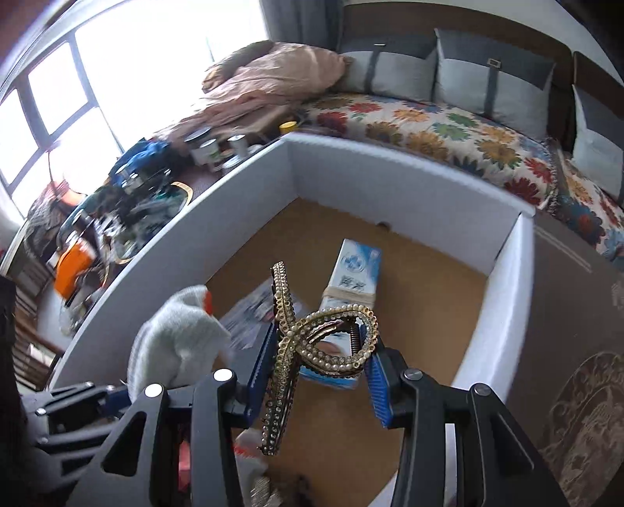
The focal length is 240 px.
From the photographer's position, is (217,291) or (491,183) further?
(491,183)

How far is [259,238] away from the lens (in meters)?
0.320

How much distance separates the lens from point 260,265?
11.52 inches

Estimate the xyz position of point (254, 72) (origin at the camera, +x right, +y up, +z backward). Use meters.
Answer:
(-0.271, 0.861, -0.770)

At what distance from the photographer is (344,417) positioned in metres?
0.178

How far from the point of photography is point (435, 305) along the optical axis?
224mm

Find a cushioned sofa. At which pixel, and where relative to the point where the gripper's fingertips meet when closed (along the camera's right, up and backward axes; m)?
(449,129), offset (0.446, 0.502, -0.487)

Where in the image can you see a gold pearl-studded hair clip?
(312,343)

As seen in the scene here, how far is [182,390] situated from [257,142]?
70.4cm

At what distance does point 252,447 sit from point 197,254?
21.4cm

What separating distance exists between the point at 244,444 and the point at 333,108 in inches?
41.35

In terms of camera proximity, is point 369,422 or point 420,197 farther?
point 420,197

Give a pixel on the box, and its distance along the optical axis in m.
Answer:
(503,296), 0.140 m

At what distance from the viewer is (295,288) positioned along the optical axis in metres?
0.265

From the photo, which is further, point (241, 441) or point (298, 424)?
point (298, 424)

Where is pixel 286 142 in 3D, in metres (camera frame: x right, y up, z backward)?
(-0.040, 0.168, -0.289)

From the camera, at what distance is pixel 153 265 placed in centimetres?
21.4

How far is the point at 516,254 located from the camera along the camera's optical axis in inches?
5.48

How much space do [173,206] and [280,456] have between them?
1.667 ft

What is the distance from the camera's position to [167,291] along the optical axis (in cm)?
24.2
